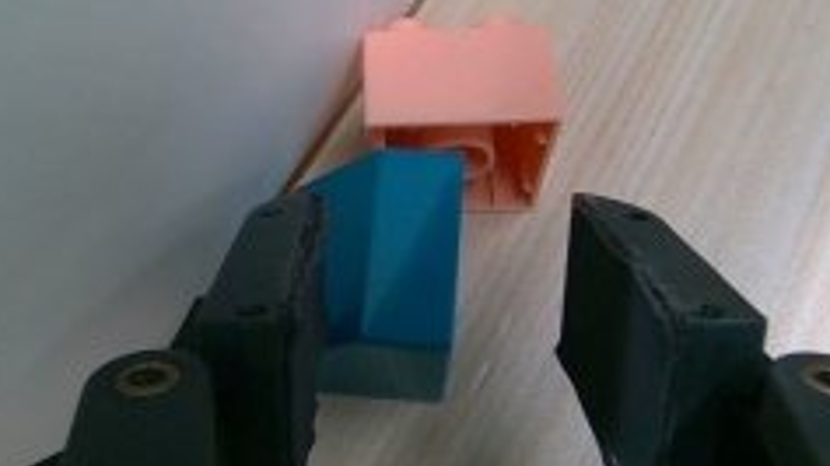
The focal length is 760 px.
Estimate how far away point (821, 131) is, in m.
0.155
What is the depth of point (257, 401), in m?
0.077
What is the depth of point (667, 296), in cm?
7.7
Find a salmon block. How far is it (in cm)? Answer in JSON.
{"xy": [467, 124], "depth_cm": 12.4}
